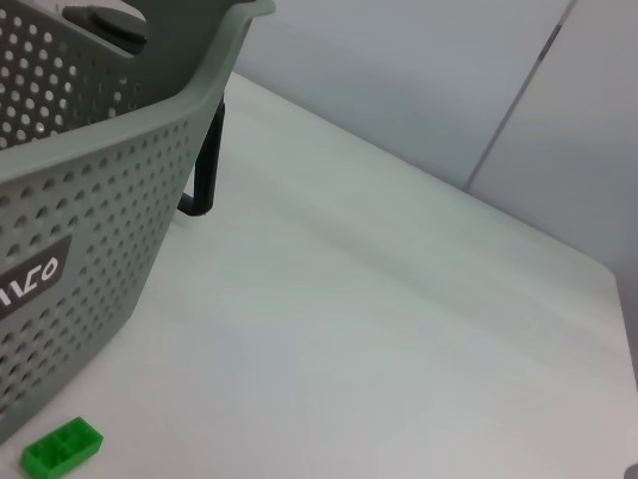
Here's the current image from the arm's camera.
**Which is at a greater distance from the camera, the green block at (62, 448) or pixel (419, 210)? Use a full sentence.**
Of the green block at (62, 448) and pixel (419, 210), the one with the larger depth is pixel (419, 210).

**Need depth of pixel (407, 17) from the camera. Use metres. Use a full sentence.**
Seen from the camera, pixel (407, 17) lies at a depth of 0.872 metres.

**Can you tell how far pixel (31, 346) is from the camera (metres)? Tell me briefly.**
The depth of pixel (31, 346) is 0.268 metres.

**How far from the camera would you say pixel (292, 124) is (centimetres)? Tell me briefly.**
From the lens, pixel (292, 124) is about 86.2 centimetres away.

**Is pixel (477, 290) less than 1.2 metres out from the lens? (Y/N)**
Y.

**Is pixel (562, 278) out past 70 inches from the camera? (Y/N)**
N.

